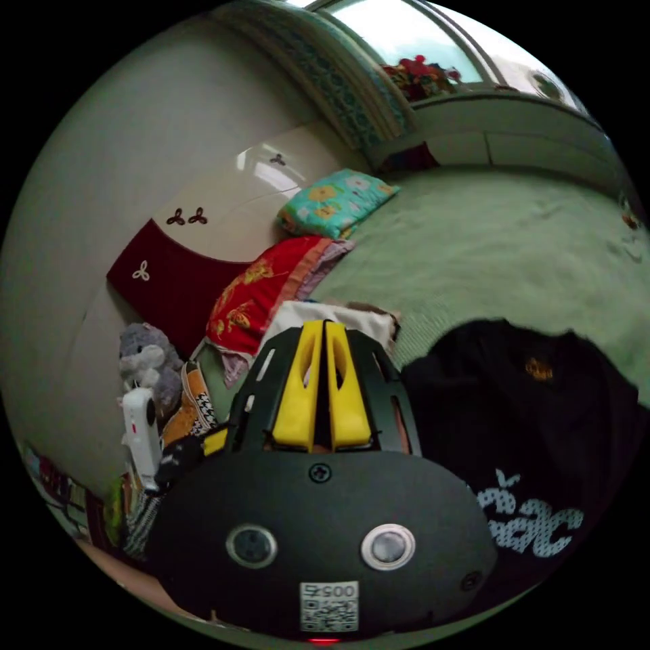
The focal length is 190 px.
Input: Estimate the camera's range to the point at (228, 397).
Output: roughly 21.1 inches
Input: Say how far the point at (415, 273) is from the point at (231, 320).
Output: roughly 23.3 inches
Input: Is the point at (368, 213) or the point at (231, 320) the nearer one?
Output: the point at (231, 320)
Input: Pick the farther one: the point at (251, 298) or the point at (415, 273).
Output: the point at (251, 298)
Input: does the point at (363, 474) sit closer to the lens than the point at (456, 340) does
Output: yes
